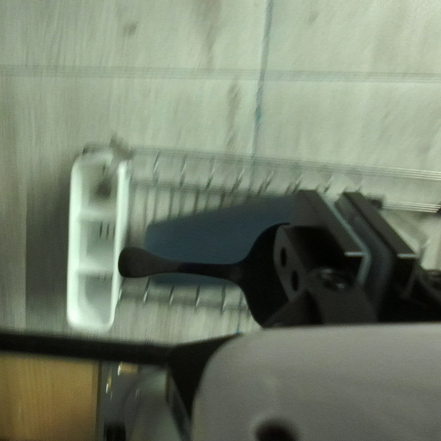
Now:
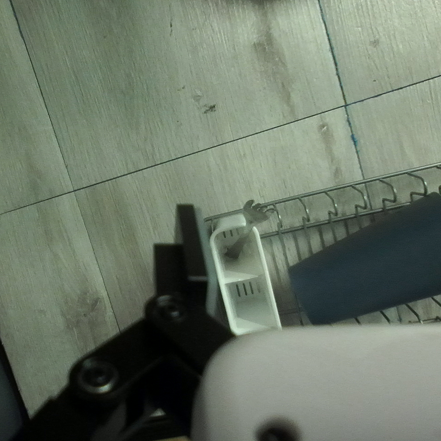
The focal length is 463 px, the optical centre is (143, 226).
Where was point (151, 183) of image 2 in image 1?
[46, 89]
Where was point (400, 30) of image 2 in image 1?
[339, 15]
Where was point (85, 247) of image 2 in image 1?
out of view
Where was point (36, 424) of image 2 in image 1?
on the gripper
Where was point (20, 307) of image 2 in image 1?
out of view
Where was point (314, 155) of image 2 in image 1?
[216, 115]
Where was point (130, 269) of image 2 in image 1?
[1, 172]
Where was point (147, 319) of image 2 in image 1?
on the gripper
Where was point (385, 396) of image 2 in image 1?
on the gripper
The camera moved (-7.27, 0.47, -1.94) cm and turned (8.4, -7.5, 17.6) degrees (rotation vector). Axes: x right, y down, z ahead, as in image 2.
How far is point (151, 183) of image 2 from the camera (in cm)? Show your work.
Match in image 1: (46, 89)
Lens distortion: small
Corrected for the turn = (46, 89) rotated by (-8.4, 7.5, -17.6) degrees = (84, 186)
Parallax in x = 84 - 151 = -67 px
Pixels from centre = 84 - 143 = -59 px
Depth = (focal length * move right - pixels from centre * move ahead) / parallax = (463 * (-7.27) - (-59) * (-1.94)) / (-67) = (-3366.01 - 114.46) / (-67) = -3480.47 / (-67) = 51.9 cm
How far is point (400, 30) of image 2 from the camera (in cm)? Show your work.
Match in image 1: (339, 15)
Lens distortion: small
Corrected for the turn = (339, 15) rotated by (-8.4, 7.5, -17.6) degrees = (334, 26)
Parallax in x = 334 - 400 = -66 px
Pixels from centre = 334 - 143 = 191 px
Depth = (focal length * move right - pixels from centre * move ahead) / parallax = (463 * (-7.27) - 191 * (-1.94)) / (-66) = (-3366.01 - (-370.54)) / (-66) = -2995.47 / (-66) = 45.4 cm
